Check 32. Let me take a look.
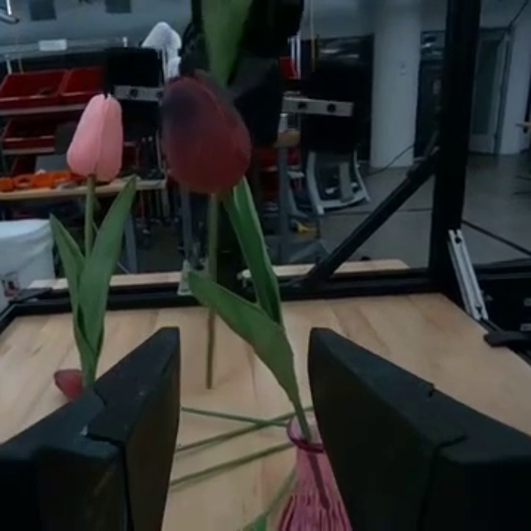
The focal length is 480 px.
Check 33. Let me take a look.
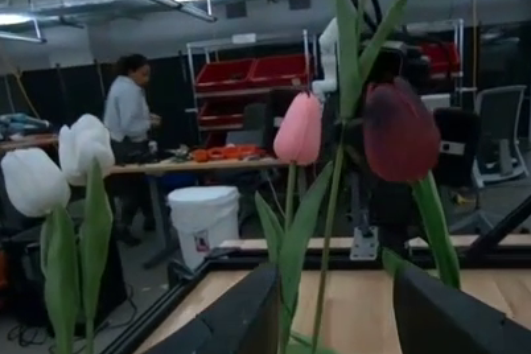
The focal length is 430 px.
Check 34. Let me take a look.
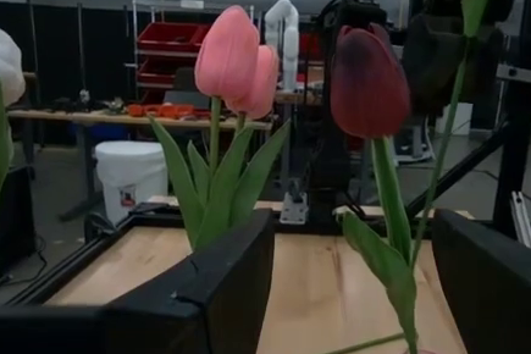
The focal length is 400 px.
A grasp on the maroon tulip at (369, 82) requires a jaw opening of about three centimetres.
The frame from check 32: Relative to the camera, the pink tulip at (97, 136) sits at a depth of twenty-five centimetres.
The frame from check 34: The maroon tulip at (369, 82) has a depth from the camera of fifteen centimetres.
